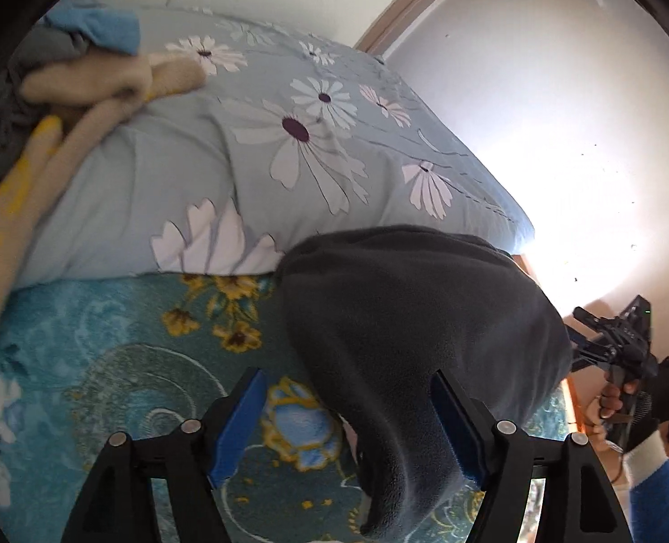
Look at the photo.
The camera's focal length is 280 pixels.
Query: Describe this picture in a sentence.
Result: A gripper with two black jaws reaches over a bed with flowered bedding and a crumpled cloth, while a person's hand holds another black device at the right.
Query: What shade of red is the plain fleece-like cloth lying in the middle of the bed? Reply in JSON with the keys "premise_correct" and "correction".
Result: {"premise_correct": false, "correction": "The plain cloth in the middle is dark grey, not red."}
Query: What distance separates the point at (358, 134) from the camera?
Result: 44.7 centimeters
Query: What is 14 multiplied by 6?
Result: It's 84.
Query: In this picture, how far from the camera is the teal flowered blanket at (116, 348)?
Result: 15.8 centimeters
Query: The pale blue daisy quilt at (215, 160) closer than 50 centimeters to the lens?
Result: Yes
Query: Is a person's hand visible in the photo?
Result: Yes, at the right edge.
